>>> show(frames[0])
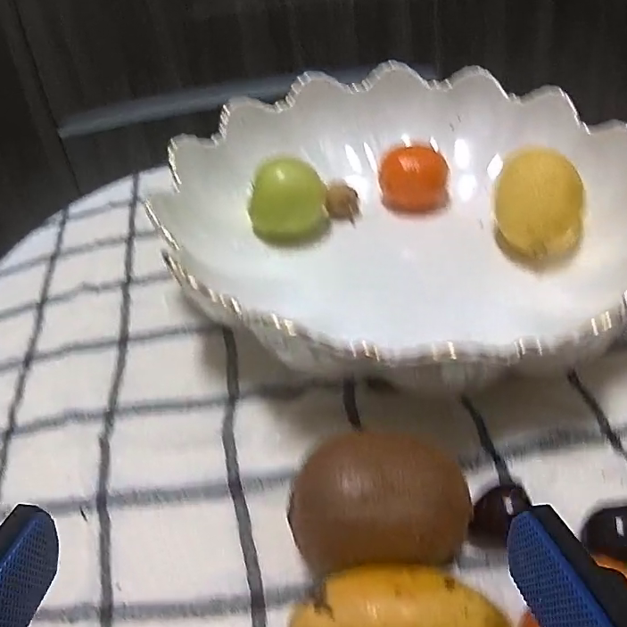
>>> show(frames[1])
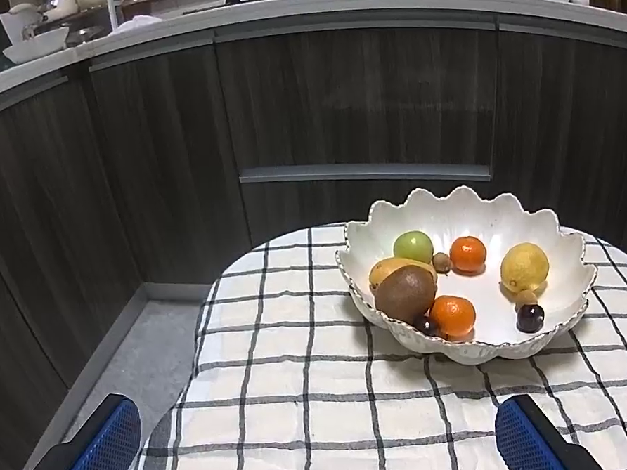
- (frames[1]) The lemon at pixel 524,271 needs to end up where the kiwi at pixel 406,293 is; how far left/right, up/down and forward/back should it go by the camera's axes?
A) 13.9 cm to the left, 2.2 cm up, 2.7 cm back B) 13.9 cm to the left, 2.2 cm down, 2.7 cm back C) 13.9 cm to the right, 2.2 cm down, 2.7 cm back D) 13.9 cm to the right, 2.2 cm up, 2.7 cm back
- B
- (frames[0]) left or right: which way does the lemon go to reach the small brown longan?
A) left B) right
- A
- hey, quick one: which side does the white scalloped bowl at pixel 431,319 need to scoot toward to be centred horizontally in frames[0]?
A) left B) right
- A
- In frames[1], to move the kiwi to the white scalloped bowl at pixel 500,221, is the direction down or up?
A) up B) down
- A
